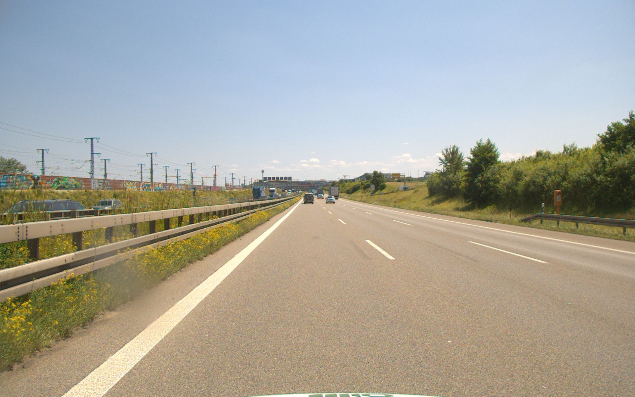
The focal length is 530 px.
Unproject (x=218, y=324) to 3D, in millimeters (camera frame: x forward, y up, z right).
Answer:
(6313, -1450, -1238)

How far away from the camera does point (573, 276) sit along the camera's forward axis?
10553 millimetres

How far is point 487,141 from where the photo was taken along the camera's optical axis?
6419 centimetres

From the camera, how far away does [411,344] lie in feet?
18.4

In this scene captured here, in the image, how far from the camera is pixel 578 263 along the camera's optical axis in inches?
499

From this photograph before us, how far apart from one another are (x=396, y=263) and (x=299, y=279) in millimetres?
3295

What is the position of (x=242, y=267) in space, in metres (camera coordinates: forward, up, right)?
(11.41, -1.46, -1.70)

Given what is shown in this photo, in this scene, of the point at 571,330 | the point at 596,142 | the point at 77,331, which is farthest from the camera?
the point at 596,142

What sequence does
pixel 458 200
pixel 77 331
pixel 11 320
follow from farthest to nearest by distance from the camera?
pixel 458 200
pixel 77 331
pixel 11 320

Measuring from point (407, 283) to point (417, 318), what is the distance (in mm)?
2708

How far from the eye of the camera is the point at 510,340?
5703 mm

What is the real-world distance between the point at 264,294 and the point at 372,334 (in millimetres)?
2815

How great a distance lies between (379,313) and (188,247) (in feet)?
18.6

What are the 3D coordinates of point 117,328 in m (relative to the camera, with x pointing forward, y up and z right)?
(6.10, -1.45, -2.35)

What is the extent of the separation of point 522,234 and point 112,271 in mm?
18779

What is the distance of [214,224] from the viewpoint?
1779 centimetres

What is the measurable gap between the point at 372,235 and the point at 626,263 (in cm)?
987

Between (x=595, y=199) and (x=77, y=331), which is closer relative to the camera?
(x=77, y=331)

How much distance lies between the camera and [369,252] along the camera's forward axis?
14558 mm

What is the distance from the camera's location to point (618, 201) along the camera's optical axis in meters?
39.1

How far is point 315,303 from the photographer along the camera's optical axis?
300 inches

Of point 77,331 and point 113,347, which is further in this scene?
point 77,331

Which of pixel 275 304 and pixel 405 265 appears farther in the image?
pixel 405 265
